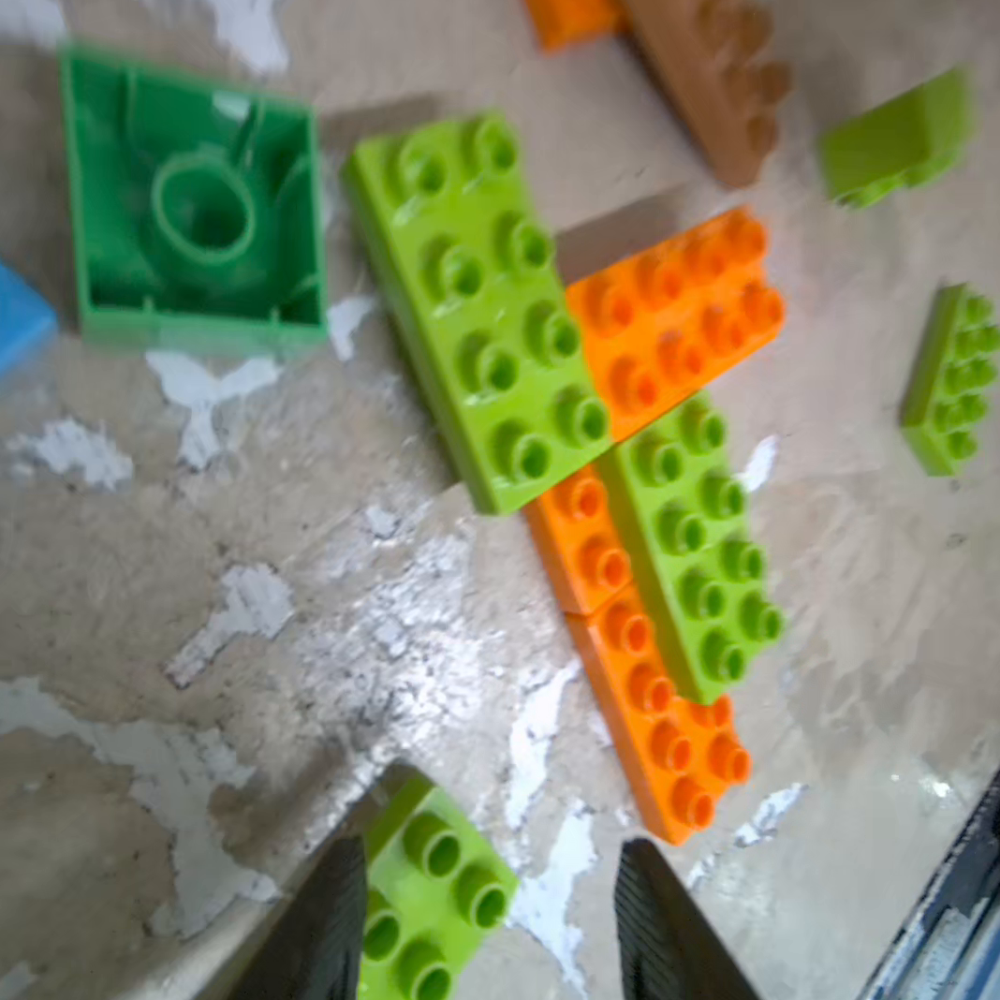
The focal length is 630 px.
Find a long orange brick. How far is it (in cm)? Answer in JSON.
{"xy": [677, 311], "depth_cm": 14.2}
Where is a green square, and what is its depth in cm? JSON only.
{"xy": [190, 154], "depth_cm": 8.7}
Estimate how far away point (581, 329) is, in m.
0.13
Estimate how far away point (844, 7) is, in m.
0.21
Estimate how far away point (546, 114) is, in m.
0.14
